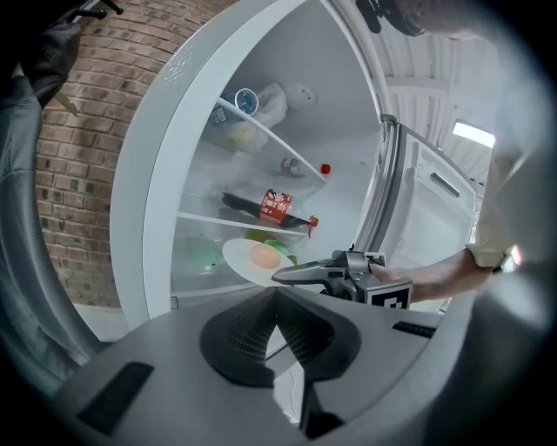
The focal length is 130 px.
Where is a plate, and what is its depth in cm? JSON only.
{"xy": [237, 250], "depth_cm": 24.1}
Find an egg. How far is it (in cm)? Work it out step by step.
Location: (264, 256)
Edges: (250, 256), (279, 256)
Span in the image = 279 − 250 = 29 px
True span ≈ 5.5 cm
Distance = focal length × true span ÷ span in the image = 130 × 5.5 ÷ 29 = 24.7 cm
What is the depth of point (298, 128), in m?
0.482
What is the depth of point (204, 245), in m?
0.404
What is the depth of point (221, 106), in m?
0.204
